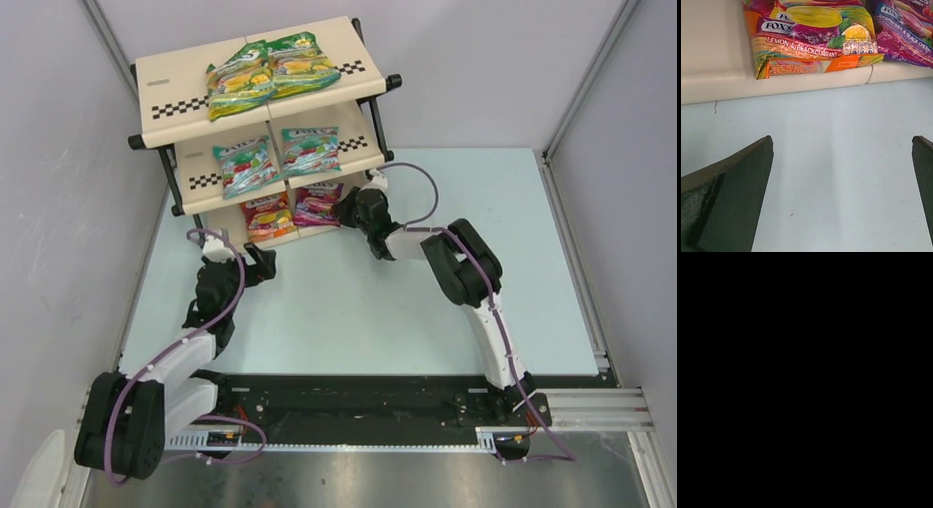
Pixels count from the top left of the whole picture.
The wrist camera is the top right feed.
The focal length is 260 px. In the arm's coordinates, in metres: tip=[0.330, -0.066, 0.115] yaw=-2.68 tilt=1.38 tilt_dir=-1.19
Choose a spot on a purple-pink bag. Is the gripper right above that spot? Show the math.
Purple-pink bag: at (908, 16)
Where the gripper would land: (797, 182)
Error right in the picture ≈ 0.109 m
Error up in the picture ≈ 0.201 m
Picture right, in the arm's axes = (cos(yaw), sin(yaw)) = (cos(-2.68), sin(-2.68)) = (-0.895, -0.445)
Picture up, in the arm's axes = (-sin(yaw), cos(yaw)) = (0.445, -0.895)
Move = error right × picture right + error up × picture up = 0.109 × (-0.895, -0.445) + 0.201 × (0.445, -0.895) = (-0.008, -0.228) m
Target = tip + move = (0.330, -0.066) + (-0.008, -0.228) = (0.322, -0.294) m
Distance to move = √((-0.008)² + (-0.228)²) = 0.228 m
Lined up (within 0.02 m)? 0.228 ≥ 0.02, so no
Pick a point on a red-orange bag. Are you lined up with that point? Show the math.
Red-orange bag: at (809, 19)
Where the gripper would land: (797, 182)
Error right in the picture ≈ -0.015 m, after correcting for the viewing angle (in raw pixels, the point is right of the landing spot)
Error up in the picture ≈ 0.135 m
Picture right, in the arm's axes = (cos(yaw), sin(yaw)) = (cos(-2.68), sin(-2.68)) = (-0.895, -0.445)
Picture up, in the arm's axes = (-sin(yaw), cos(yaw)) = (0.445, -0.895)
Move = error right × picture right + error up × picture up = -0.015 × (-0.895, -0.445) + 0.135 × (0.445, -0.895) = (0.074, -0.114) m
Target = tip + move = (0.330, -0.066) + (0.074, -0.114) = (0.404, -0.180) m
Distance to move = √(0.074² + (-0.114)²) = 0.136 m
Lined up (within 0.02 m)? 0.136 ≥ 0.02, so no
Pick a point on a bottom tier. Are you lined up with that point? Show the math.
Bottom tier: at (684, 32)
Where the gripper would land: (797, 182)
Error right in the picture ≈ -0.118 m
Error up in the picture ≈ 0.116 m
Picture right, in the arm's axes = (cos(yaw), sin(yaw)) = (cos(-2.68), sin(-2.68)) = (-0.895, -0.445)
Picture up, in the arm's axes = (-sin(yaw), cos(yaw)) = (0.445, -0.895)
Move = error right × picture right + error up × picture up = -0.118 × (-0.895, -0.445) + 0.116 × (0.445, -0.895) = (0.157, -0.051) m
Target = tip + move = (0.330, -0.066) + (0.157, -0.051) = (0.487, -0.117) m
Distance to move = √(0.157² + (-0.051)²) = 0.165 m
Lined up (within 0.02 m)? 0.165 ≥ 0.02, so no
